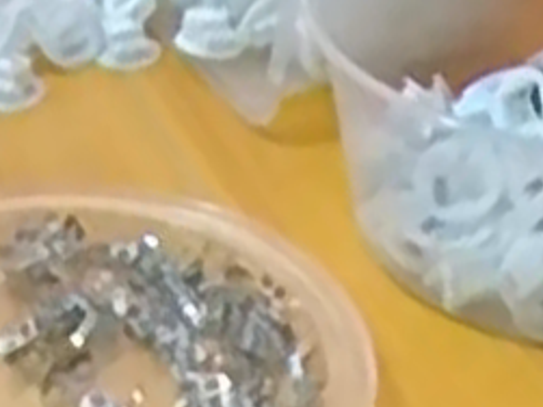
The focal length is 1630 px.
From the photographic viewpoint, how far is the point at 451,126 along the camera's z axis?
2.137ft

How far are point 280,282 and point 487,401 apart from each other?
9.0cm

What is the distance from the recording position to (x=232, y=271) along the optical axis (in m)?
0.633

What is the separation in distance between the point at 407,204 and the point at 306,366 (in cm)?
9.0

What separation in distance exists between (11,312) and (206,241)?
8.2 cm

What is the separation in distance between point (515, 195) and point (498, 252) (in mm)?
27

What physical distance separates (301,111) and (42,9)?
0.159 meters

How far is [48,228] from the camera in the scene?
25.97 inches

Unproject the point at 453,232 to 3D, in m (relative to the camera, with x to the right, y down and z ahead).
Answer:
(0.069, 0.012, 0.635)

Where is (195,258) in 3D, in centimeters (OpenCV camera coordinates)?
(-3.0, 2.2, 63.9)

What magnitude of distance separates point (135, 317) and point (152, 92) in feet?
0.652

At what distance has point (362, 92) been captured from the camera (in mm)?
692

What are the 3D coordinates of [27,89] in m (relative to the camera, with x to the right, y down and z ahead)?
(-0.117, -0.054, 0.776)

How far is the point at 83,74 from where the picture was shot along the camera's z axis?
792 mm

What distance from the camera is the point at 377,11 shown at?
743mm

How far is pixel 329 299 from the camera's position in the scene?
24.39 inches

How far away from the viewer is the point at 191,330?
609mm

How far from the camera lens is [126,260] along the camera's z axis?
64.2 cm
